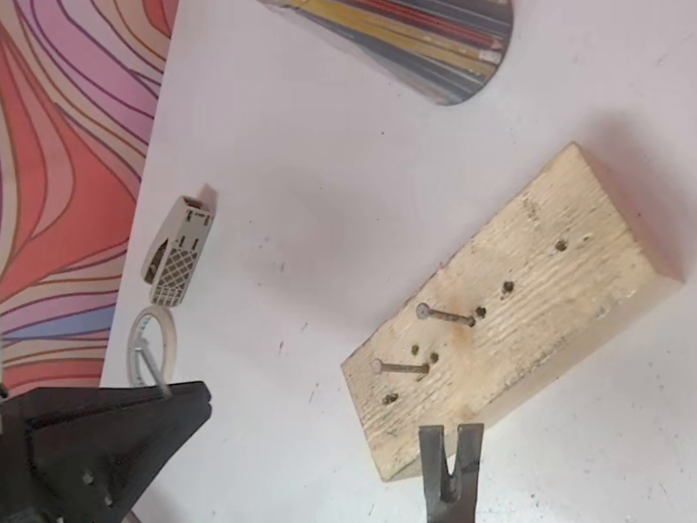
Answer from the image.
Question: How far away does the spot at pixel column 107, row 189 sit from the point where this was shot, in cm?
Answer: 75.9 cm.

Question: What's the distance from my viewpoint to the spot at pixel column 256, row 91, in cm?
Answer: 59.7 cm.

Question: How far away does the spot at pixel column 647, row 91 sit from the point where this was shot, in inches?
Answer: 11.8 in.

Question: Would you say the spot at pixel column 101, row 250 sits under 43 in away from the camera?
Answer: Yes.

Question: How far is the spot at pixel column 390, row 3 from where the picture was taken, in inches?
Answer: 12.7 in.

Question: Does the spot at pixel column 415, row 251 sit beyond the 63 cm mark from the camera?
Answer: No.

